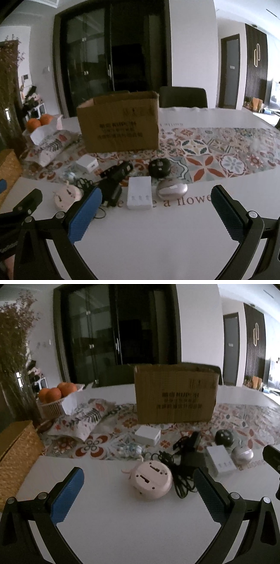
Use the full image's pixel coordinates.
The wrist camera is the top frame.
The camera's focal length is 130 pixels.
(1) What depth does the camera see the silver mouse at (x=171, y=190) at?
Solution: 0.238 m
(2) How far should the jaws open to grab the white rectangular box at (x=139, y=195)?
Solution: 0.048 m
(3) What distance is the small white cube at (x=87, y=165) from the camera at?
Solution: 0.312 m
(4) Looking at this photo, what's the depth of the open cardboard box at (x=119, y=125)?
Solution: 0.345 m
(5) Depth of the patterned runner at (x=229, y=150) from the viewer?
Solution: 0.381 m
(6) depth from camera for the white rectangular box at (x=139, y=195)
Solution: 0.244 m
